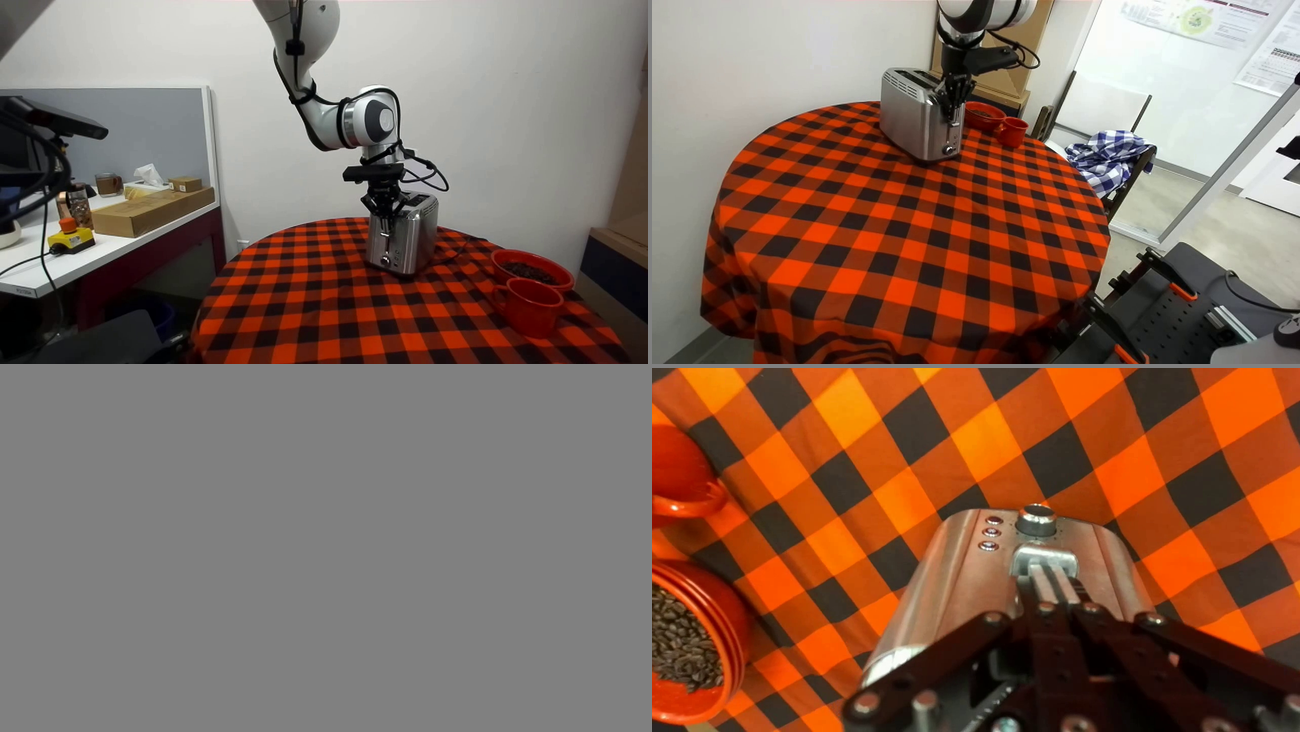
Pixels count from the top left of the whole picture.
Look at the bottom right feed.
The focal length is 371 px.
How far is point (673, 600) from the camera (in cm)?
33.9
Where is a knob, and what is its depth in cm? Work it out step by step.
Location: (1037, 520)
Opposite edges: (1018, 520), (1056, 520)
Apparent size = 1056 − 1018 = 38 px
Actual size ≈ 2.2 cm
Depth = focal length × actual size ÷ apparent size = 371 × 2.2 ÷ 38 = 21.5 cm
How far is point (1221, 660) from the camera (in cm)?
10.2
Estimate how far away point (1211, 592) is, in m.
0.287
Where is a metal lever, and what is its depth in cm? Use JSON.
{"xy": [1043, 554], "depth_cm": 17.6}
